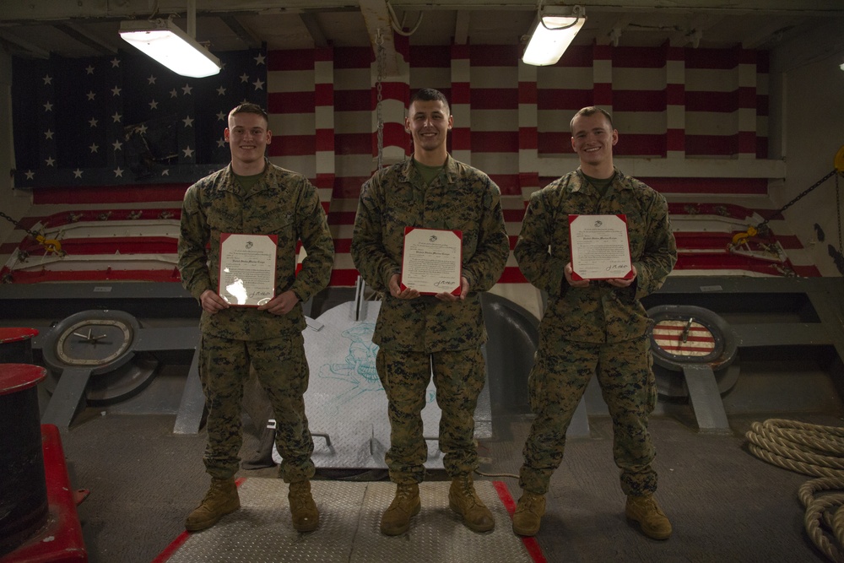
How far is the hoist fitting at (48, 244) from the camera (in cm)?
456.6
